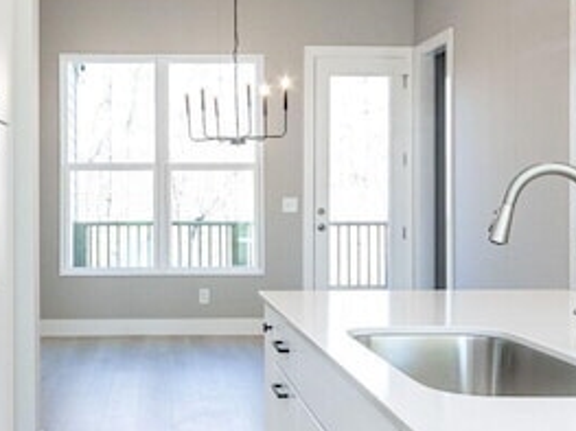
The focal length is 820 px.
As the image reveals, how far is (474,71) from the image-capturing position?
18.8 ft

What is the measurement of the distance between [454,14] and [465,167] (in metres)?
1.12

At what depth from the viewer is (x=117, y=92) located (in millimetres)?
6625

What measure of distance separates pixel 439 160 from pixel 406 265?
916 millimetres

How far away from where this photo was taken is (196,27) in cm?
666

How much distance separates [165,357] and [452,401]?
4720mm

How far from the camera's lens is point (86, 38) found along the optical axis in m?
6.50

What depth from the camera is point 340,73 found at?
6.89 meters

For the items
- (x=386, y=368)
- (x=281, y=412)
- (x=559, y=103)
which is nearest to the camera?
(x=386, y=368)

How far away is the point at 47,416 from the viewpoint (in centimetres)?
427

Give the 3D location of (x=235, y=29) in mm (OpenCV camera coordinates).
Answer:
(-438, -1519, 6651)

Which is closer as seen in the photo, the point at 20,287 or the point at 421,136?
the point at 20,287

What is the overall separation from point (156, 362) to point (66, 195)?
172 centimetres

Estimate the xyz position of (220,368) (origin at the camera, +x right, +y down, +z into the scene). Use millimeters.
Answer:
(-465, 1022, 5505)

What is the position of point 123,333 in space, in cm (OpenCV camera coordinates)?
(-135, 97, 665)

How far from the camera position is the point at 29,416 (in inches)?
134

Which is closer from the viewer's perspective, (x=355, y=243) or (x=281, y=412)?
(x=281, y=412)

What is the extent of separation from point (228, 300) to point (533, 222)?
2.82 metres

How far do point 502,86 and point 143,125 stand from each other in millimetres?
2878

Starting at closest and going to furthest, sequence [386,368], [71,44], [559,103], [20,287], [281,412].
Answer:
[386,368], [281,412], [20,287], [559,103], [71,44]

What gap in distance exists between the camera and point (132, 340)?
6.47 m

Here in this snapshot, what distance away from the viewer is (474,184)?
19.1 ft

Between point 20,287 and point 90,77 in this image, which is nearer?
point 20,287
